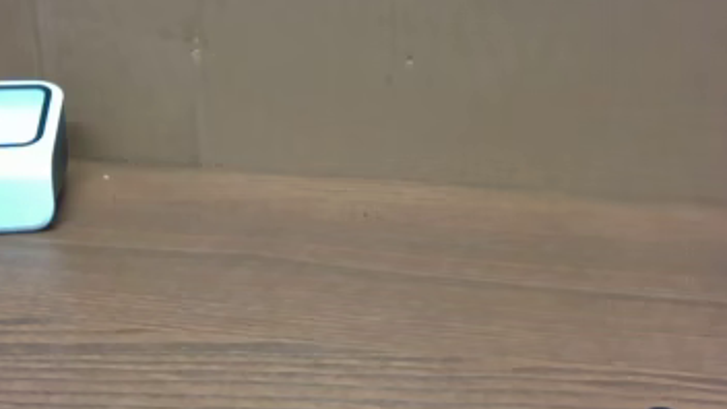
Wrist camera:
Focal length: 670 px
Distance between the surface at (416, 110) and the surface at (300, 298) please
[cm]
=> approximately 23.4 cm
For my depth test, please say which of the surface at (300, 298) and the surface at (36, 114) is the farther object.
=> the surface at (36, 114)
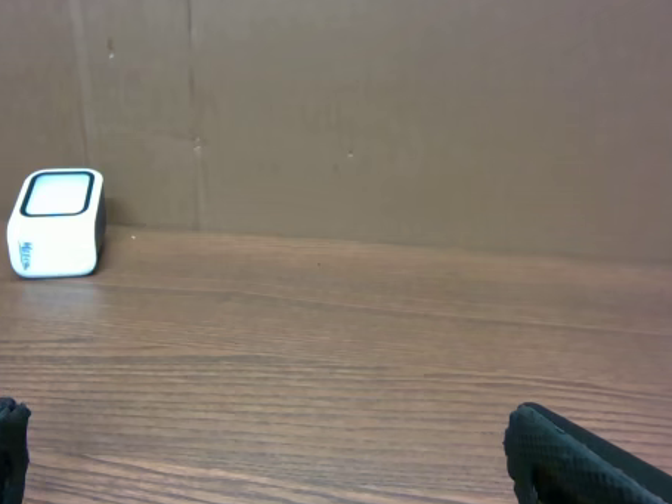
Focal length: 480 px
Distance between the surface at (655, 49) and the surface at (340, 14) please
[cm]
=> approximately 33.4 cm
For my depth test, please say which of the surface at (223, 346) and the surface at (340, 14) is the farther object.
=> the surface at (340, 14)
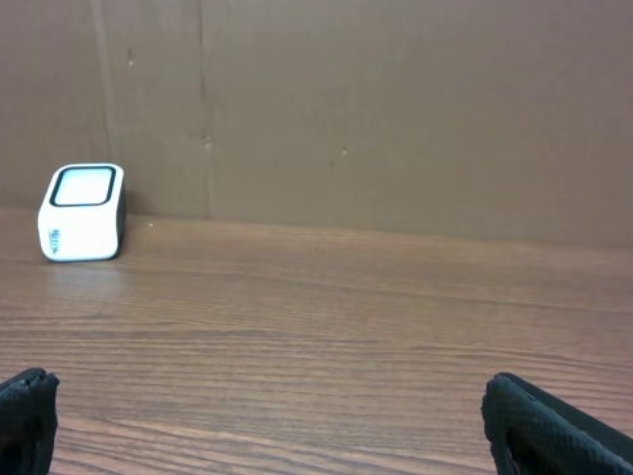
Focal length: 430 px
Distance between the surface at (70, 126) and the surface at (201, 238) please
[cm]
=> approximately 25.5 cm
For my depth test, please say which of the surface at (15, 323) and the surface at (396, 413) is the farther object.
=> the surface at (15, 323)
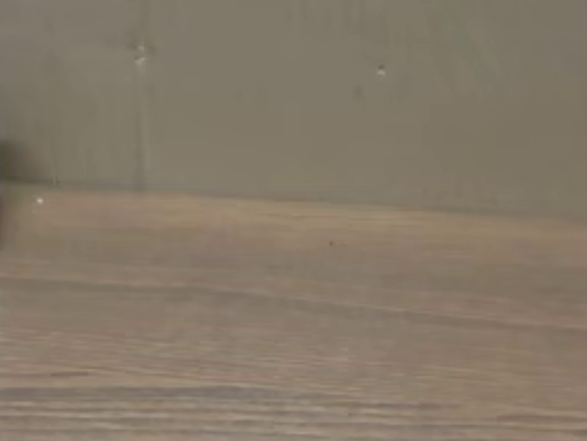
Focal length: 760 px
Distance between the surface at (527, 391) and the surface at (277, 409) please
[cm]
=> approximately 13.9 cm
